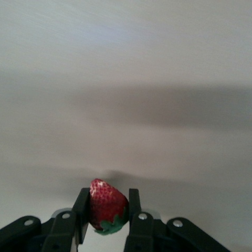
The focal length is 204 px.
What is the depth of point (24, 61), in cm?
15.0
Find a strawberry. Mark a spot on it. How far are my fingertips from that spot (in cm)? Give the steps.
Where the fingertips would meet: pixel (110, 200), depth ≈ 16.4 cm
Strawberry: pixel (106, 205), depth ≈ 13.5 cm
Ahead = object depth - fingertip depth = 13.5 - 16.4 = -2.9 cm
Right of the fingertips ≈ -0.1 cm
Down from the fingertips ≈ -0.7 cm
Total distance = sqrt(ahead^2 + right^2 + down^2) = sqrt((-2.9)^2 + (-0.1)^2 + (-0.7)^2) = 3.0 cm
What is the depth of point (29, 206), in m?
0.193
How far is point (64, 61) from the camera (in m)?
0.148
